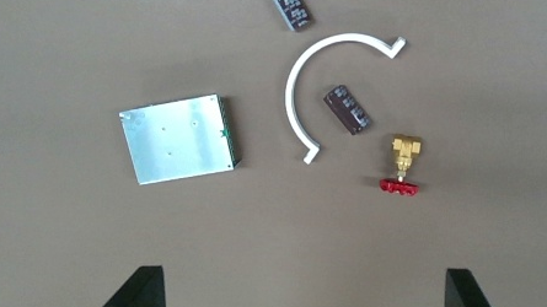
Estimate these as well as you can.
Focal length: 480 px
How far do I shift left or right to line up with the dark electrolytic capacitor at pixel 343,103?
Right: 2.1 cm.
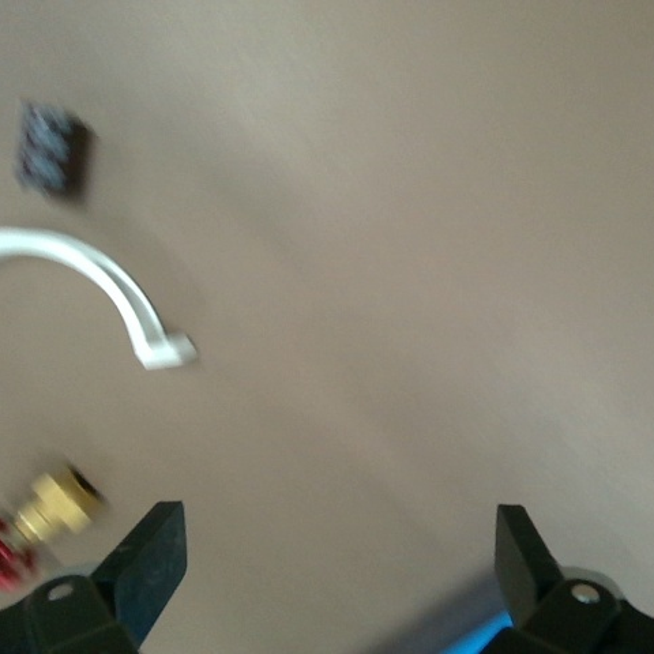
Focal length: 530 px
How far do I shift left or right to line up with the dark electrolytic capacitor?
Left: 17.5 cm.
